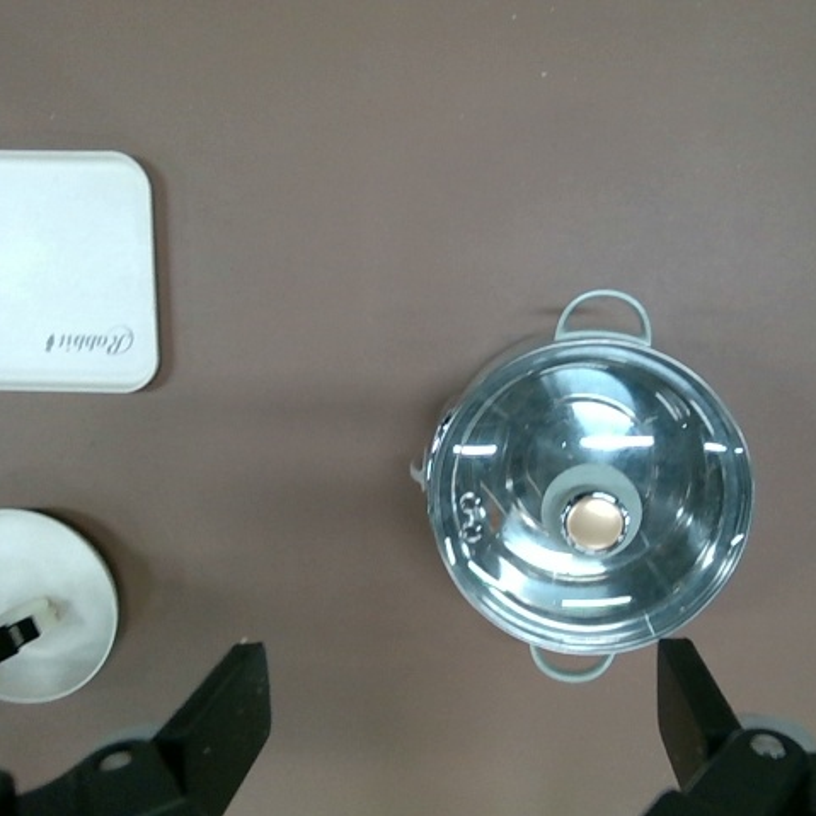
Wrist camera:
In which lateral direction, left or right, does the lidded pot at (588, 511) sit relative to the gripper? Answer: right
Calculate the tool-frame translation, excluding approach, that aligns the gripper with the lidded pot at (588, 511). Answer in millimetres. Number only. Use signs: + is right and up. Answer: 68, -39
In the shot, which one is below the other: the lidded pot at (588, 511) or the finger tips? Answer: the finger tips
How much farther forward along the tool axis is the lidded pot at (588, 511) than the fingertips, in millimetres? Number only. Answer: 274
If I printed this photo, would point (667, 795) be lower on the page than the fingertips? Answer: yes
